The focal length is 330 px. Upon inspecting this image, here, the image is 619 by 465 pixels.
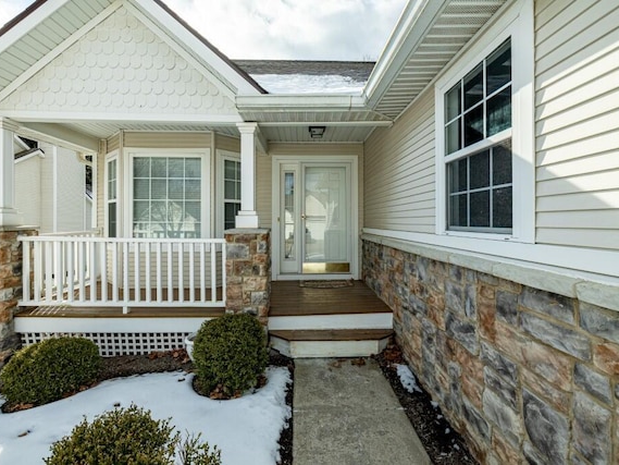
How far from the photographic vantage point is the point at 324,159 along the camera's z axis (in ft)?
19.8

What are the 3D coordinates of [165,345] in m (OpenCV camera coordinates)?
(-1.78, 1.40, 4.00)

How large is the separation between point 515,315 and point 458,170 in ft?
4.52

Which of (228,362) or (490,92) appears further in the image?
(228,362)

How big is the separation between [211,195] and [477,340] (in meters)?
4.14

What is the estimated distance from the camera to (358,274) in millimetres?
6052

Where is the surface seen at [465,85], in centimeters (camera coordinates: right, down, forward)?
(128, -121, 276)

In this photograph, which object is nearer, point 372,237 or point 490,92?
point 490,92

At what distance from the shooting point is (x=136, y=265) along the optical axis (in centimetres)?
382

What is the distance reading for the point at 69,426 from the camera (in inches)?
102

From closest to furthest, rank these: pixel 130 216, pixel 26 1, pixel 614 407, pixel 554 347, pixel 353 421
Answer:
pixel 614 407 → pixel 554 347 → pixel 353 421 → pixel 26 1 → pixel 130 216

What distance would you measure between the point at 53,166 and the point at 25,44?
27.4ft

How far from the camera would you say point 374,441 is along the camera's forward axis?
8.30ft

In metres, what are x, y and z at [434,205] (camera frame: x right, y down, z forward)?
(1.18, -0.26, 3.17)

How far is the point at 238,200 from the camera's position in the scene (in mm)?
5647

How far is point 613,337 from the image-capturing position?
4.64ft

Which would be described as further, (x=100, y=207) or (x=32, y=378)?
(x=100, y=207)

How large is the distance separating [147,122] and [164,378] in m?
2.87

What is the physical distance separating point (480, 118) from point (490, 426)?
7.12ft

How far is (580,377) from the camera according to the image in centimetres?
156

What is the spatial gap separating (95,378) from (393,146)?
4375 mm

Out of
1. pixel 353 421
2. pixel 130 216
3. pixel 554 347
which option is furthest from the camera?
pixel 130 216

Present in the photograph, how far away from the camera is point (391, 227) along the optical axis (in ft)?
14.8
